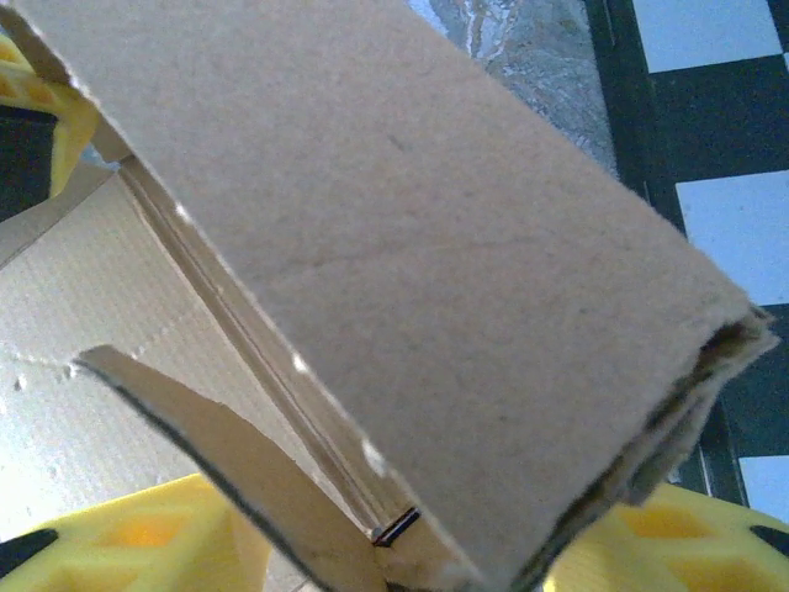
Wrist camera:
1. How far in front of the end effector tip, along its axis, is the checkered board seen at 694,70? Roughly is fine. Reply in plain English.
Approx. 10 cm.
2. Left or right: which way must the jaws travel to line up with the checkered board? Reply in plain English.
Right, as far as I can tell.
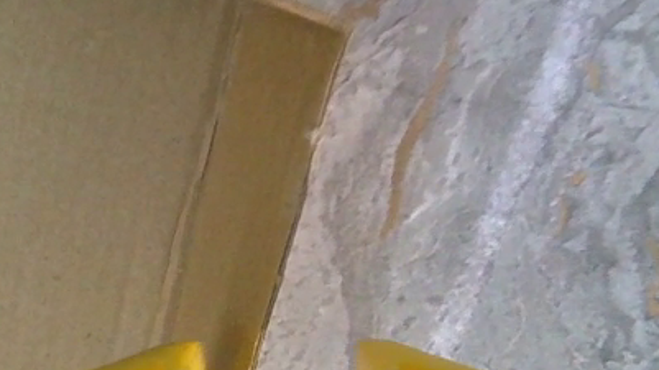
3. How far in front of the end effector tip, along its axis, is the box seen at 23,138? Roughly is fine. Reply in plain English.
Approx. 4 cm.
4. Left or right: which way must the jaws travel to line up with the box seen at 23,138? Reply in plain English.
Left, as far as I can tell.
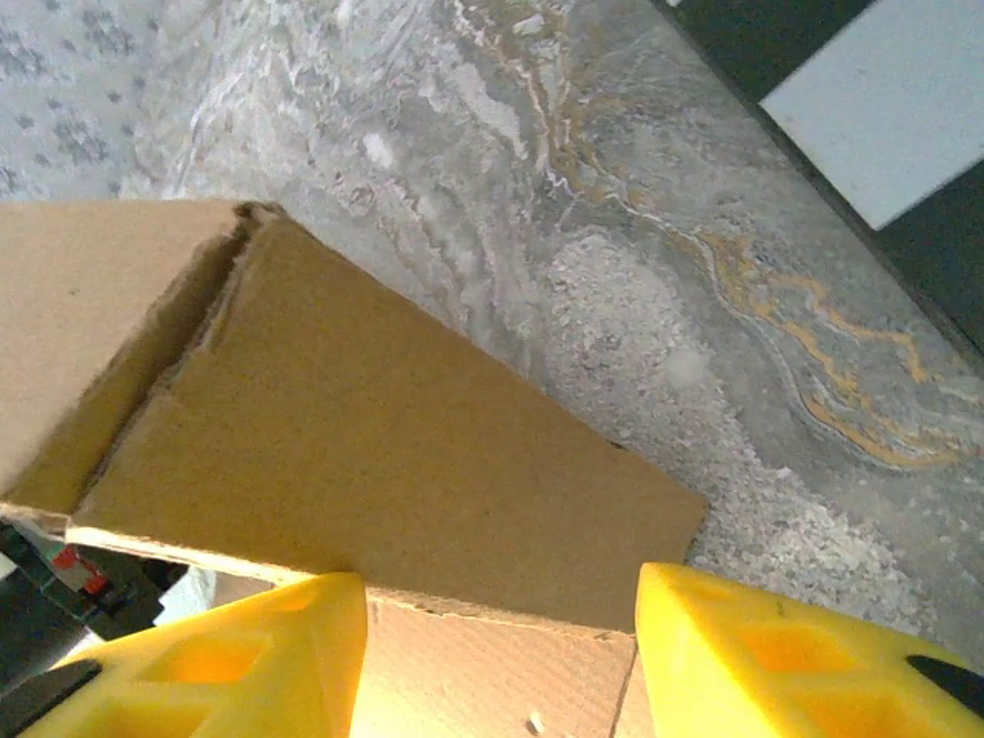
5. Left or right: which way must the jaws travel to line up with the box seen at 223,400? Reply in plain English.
Left, as far as I can tell.
